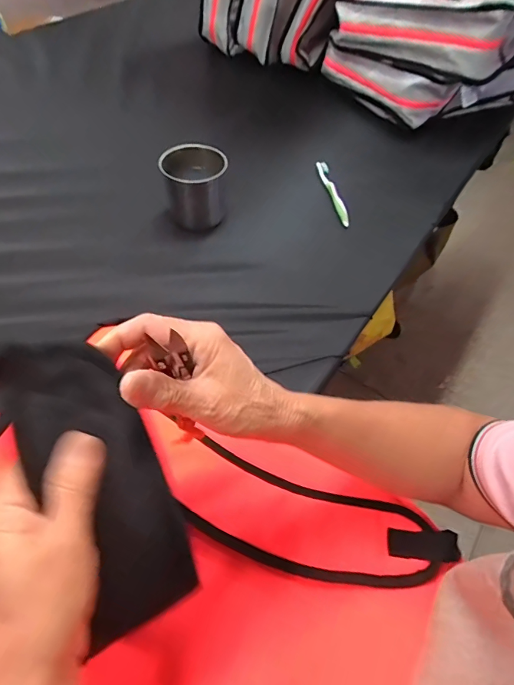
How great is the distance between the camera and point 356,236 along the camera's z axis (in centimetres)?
73.9

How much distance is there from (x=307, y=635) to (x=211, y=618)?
8.1 centimetres

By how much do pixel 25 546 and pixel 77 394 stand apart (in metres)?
0.083

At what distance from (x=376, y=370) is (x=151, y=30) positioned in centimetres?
123.3

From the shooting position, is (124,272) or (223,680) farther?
(124,272)

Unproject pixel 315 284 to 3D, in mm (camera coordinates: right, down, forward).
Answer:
(118, -118, 848)

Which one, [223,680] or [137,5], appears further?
[137,5]

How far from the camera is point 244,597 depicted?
36.1 cm

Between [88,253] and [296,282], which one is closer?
[88,253]

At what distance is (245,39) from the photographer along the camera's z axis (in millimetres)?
1034

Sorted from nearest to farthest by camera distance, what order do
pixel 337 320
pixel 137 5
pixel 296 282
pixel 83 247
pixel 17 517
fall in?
pixel 17 517
pixel 337 320
pixel 83 247
pixel 296 282
pixel 137 5

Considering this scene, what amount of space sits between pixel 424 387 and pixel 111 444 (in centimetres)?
139.5

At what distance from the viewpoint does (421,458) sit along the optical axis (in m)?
0.349

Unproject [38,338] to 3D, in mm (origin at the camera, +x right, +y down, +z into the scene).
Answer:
(-282, -5, 536)

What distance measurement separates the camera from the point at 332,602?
360mm

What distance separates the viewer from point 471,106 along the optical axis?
95.1 cm

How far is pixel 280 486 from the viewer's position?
0.417m

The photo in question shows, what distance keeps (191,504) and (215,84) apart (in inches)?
47.27

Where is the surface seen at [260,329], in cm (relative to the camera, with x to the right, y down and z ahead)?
(0.5, -1.7, 56.9)

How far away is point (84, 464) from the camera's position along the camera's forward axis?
23.9cm

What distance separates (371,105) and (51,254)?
78.7 centimetres

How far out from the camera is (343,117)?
3.559ft

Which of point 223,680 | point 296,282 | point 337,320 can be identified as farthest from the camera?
point 296,282
